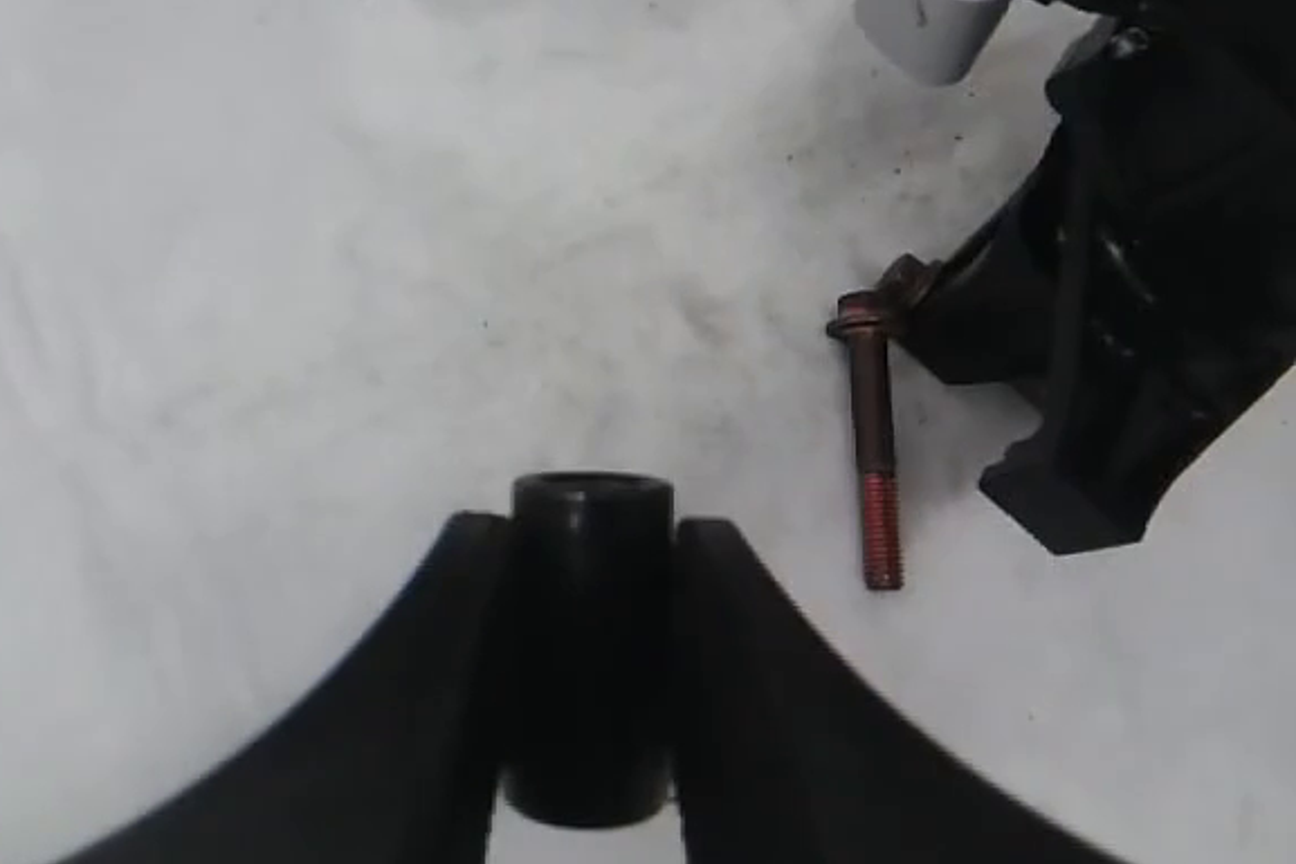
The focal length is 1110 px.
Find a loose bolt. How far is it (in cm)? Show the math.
Location: (870, 449)
Endpoints: (857, 293), (871, 591)
Size in pixels = sqrt((871 - 857)**2 + (591 - 293)**2) = 298 px
True size ~ 7.5 cm
Distance from the camera = focal length * true size / size in pixels = 1110 * 7.5 / 298 = 27.9 cm
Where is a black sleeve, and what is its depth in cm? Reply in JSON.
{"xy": [589, 672], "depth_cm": 10.7}
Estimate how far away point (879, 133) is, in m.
0.32
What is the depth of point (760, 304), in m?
0.29
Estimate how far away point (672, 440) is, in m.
0.28
